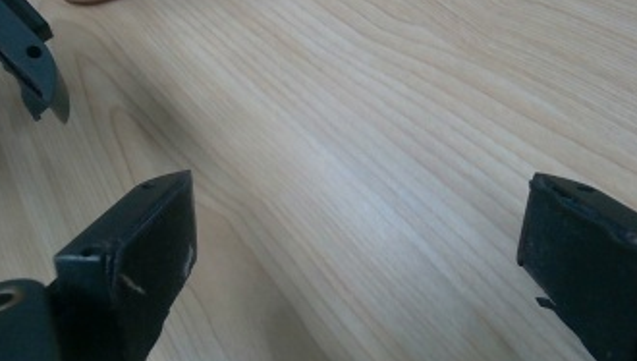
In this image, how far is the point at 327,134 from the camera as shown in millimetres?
161

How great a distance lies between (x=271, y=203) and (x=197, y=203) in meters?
0.027

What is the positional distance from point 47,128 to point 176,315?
0.361 ft

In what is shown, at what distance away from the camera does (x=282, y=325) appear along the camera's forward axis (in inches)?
4.78

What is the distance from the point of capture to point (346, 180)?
0.485ft

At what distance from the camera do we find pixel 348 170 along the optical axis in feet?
0.492

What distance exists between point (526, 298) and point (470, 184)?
40 mm

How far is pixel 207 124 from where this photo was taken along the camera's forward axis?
0.557 ft

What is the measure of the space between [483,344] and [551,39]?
134mm

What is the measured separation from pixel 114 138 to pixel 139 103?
0.020 m

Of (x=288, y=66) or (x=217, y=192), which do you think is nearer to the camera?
(x=217, y=192)

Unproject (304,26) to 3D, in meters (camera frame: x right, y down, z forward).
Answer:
(-0.007, -0.074, 0.201)

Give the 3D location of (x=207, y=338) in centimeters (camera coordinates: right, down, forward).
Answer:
(-3.2, 4.6, 12.2)

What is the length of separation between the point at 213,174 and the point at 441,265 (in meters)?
0.086

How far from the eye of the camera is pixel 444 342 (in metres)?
0.115

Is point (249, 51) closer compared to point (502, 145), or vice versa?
point (502, 145)

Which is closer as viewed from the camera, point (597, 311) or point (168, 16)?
point (597, 311)

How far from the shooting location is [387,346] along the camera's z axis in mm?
116

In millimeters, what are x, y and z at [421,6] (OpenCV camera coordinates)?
(49, -83, 200)

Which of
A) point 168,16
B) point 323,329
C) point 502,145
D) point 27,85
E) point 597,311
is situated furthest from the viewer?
point 168,16

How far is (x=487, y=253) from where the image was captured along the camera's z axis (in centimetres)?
12.7

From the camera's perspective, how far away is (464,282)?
123 mm

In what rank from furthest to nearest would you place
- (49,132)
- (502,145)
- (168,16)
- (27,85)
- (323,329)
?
(168,16)
(49,132)
(502,145)
(323,329)
(27,85)
